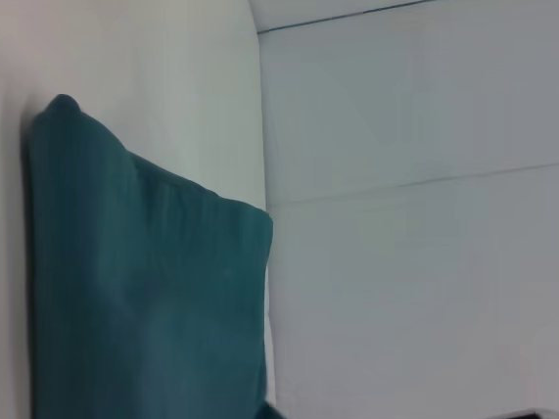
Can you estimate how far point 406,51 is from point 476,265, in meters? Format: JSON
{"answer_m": 0.413}

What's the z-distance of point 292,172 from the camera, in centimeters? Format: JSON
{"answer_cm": 101.0}

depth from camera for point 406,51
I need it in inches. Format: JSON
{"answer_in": 42.0}

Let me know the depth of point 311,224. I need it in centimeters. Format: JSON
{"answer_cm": 95.8}

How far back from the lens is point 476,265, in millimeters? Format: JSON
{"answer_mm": 874}

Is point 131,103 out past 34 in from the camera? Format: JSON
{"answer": false}

